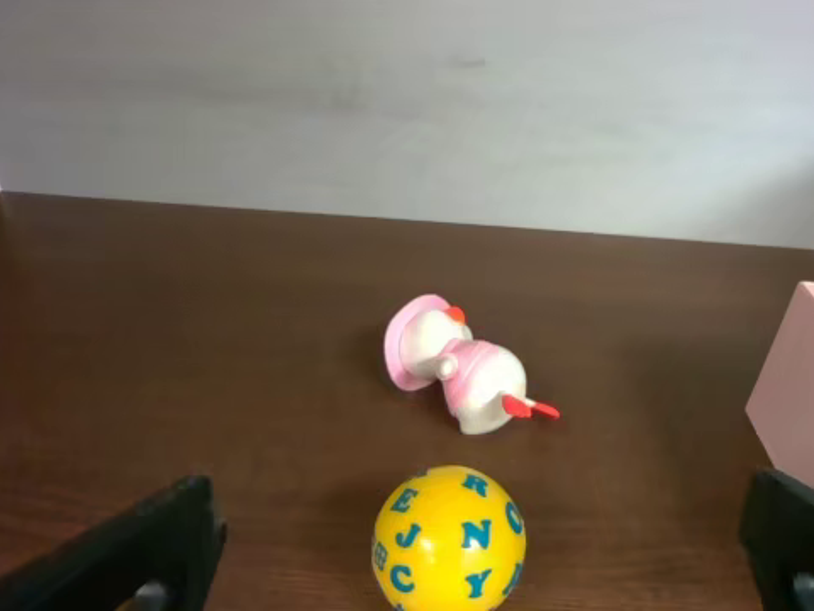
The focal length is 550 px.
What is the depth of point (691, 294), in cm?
52.0
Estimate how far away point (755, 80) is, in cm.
54.4
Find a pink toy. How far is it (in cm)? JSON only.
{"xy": [434, 350], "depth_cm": 35.0}
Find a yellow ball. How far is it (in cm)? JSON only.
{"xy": [448, 540], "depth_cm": 21.8}
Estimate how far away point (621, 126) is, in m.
0.570
